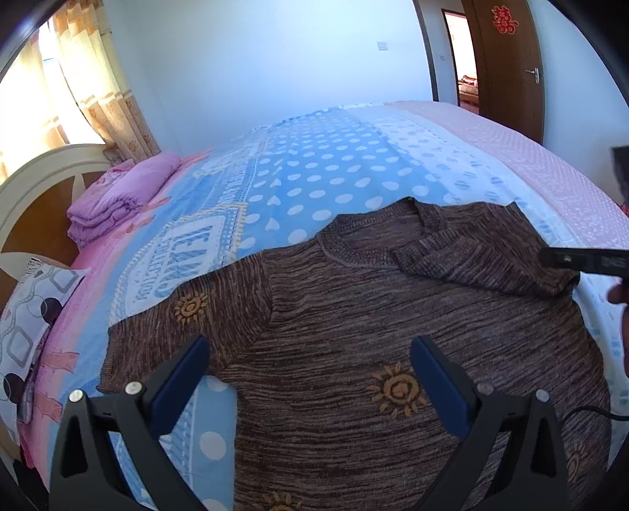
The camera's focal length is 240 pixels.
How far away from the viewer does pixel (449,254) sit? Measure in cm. Around 24.6 cm.
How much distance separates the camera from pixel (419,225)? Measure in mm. Maybe 302 mm.
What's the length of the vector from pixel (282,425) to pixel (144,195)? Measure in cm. That's roughly 93.4 cm.
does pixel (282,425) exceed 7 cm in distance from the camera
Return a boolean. true
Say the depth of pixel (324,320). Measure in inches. About 9.6 in.
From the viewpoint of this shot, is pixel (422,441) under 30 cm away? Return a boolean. true
